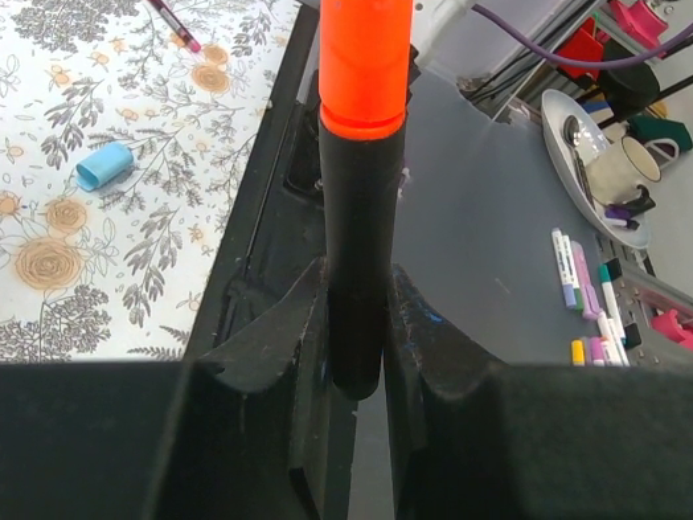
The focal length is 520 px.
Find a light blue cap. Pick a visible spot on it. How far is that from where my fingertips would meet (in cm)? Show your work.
Where the fingertips would meet: at (357, 270), depth: about 14.9 cm
Light blue cap: at (113, 156), depth: about 40.8 cm
Forward = object depth - fingertip depth = 40.8 - 14.9 = 25.9 cm
Right of the fingertips: about -19.6 cm
Down from the fingertips: about -5.8 cm
Distance = sqrt(forward^2 + right^2 + down^2) = sqrt(25.9^2 + (-19.6)^2 + (-5.8)^2) = 33.0 cm
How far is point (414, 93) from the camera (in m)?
0.743
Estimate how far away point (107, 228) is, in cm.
39.4
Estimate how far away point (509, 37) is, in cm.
78.8
